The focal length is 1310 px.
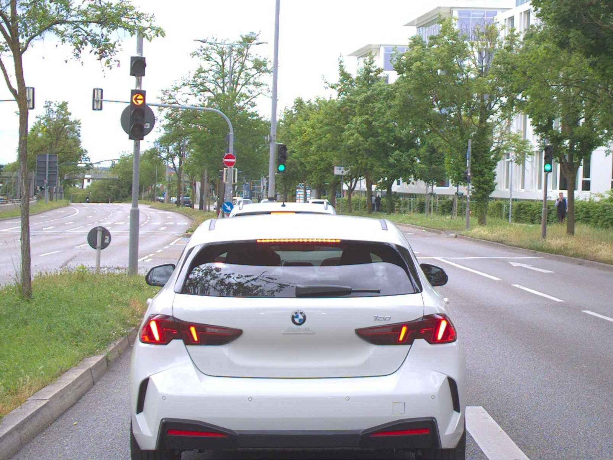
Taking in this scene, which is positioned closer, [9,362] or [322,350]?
[322,350]

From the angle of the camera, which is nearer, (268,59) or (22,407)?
(22,407)

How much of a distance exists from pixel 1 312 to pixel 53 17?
12.3ft

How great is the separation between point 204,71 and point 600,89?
43.4 meters

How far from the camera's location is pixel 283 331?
6497 mm

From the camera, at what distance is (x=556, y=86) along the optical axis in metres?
38.3

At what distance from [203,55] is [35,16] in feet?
207

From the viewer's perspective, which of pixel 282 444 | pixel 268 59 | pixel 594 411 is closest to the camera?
pixel 282 444

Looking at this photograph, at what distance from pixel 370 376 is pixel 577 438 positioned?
2817mm

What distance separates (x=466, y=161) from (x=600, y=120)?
30.1 meters

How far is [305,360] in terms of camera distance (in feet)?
21.7

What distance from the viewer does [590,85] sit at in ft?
128

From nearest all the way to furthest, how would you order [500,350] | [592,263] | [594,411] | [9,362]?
1. [594,411]
2. [9,362]
3. [500,350]
4. [592,263]

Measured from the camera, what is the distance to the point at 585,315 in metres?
18.9

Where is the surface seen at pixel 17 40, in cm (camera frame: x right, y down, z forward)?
(-346, -225, 1574)

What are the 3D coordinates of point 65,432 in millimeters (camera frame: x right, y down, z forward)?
(-1629, 1364, 8915)

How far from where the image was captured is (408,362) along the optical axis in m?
6.54

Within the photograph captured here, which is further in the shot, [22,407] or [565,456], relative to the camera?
[22,407]

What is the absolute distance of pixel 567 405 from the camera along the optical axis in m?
10.3

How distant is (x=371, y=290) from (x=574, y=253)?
3045cm

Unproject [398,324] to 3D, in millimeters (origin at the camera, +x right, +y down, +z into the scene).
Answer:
(455, 462, 6492)

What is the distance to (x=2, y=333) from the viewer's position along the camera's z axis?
42.4 ft

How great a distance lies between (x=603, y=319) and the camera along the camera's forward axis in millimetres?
18026
